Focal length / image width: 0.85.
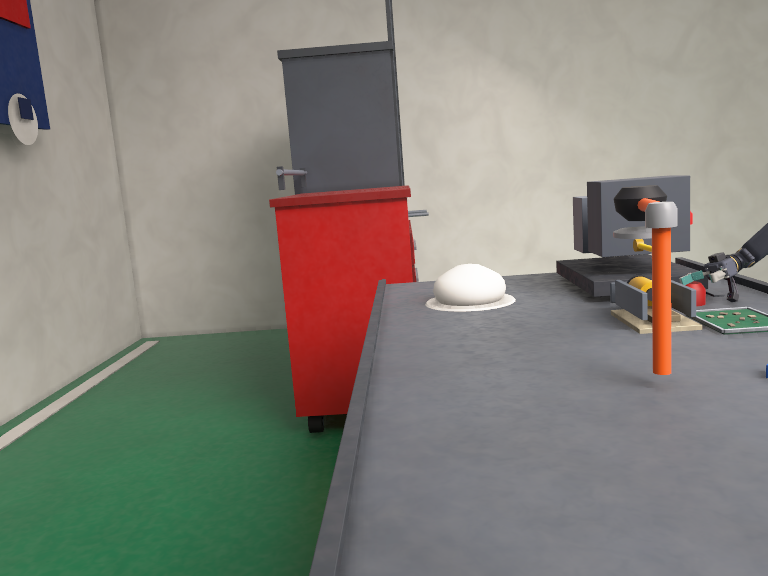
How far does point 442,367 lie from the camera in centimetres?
153.0

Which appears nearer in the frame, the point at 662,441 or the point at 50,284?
the point at 662,441

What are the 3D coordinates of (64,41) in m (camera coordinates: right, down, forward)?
(-2.499, -1.928, 5.115)

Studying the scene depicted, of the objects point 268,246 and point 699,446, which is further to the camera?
point 268,246

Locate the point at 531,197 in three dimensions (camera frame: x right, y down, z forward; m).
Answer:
(1.318, -0.809, 5.844)

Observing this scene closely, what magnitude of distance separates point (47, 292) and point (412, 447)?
429.7 centimetres

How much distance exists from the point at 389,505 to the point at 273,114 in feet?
17.409

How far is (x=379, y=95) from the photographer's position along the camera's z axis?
13.500ft

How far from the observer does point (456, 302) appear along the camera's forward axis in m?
2.161

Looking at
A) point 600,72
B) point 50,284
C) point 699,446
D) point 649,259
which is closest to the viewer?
point 699,446

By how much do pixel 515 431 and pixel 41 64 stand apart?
193.25 inches

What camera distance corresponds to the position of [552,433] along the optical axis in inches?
43.64

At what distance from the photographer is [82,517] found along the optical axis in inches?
109.54

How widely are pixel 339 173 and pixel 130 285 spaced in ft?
9.240

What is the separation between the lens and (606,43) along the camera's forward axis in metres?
5.604

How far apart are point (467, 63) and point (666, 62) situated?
170.3cm

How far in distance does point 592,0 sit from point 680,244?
423.1 centimetres

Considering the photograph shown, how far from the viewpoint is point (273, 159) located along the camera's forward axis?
585.5 centimetres

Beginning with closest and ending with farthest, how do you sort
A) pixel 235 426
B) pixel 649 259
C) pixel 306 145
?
pixel 649 259
pixel 235 426
pixel 306 145

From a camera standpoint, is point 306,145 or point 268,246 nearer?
point 306,145

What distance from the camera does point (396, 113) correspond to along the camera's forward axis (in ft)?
13.599

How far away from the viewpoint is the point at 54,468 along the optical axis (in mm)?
3316

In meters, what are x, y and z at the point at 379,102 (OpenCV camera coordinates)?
(-0.028, -1.169, 4.122)
